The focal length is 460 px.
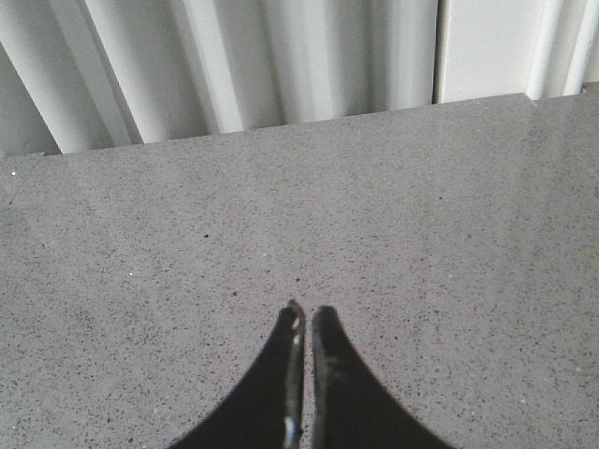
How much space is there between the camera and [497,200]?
475mm

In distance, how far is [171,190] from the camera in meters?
0.567

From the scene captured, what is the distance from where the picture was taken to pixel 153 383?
370 millimetres

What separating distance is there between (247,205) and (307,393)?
435 millimetres

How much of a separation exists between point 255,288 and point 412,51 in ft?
1.204

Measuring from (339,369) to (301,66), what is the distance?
22.52 inches

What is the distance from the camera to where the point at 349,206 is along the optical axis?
50.0cm

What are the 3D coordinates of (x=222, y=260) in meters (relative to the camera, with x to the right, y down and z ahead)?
(-0.082, 0.047, 0.464)

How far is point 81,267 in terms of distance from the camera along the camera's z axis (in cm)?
48.3

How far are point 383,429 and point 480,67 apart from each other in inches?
24.27

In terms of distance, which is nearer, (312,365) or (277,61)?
(312,365)

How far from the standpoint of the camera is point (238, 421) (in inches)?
2.66

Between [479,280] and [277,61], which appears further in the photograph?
[277,61]

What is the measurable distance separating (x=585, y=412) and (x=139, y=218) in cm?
45.8

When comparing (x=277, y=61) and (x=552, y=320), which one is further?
(x=277, y=61)

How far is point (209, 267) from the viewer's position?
459 millimetres

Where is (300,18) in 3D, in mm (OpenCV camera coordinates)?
(-3, -241, 565)

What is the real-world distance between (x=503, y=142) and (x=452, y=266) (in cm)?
21.1

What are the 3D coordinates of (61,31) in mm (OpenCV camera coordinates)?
(-305, -231, 582)

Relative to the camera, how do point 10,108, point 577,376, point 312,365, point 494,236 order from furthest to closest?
point 10,108 → point 494,236 → point 577,376 → point 312,365

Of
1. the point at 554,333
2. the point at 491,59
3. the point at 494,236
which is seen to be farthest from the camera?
the point at 491,59

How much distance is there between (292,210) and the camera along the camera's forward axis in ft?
1.664

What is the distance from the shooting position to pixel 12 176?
2.105 ft
